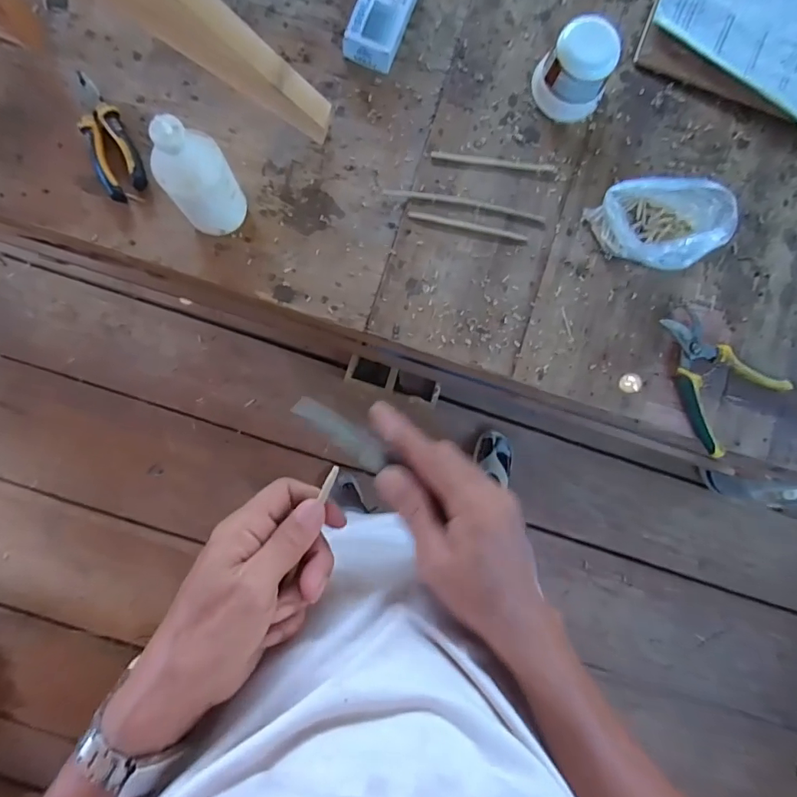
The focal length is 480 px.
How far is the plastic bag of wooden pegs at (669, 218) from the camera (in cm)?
58.8
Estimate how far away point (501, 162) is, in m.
0.628
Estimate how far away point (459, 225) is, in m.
0.619
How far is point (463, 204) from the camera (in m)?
0.617
